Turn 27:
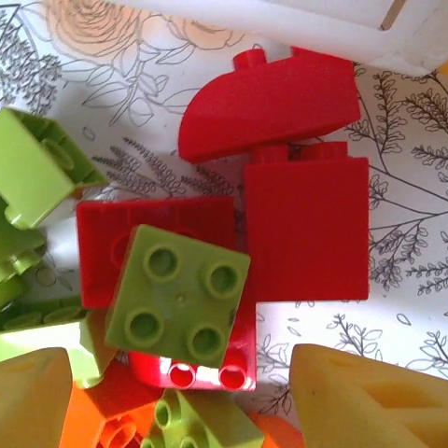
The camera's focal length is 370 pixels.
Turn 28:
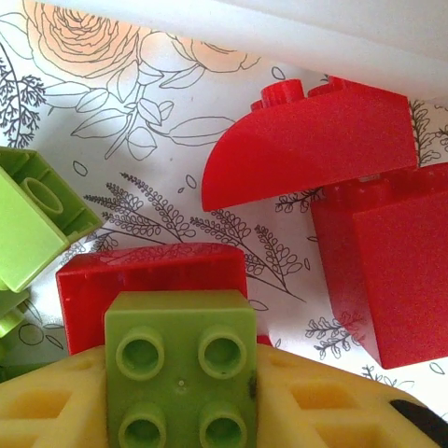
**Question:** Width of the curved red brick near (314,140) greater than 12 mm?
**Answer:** Yes

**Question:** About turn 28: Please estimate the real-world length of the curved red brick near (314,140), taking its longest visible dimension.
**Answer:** Approximately 43 mm

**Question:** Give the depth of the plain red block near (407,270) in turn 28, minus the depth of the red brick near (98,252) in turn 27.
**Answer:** -32 mm

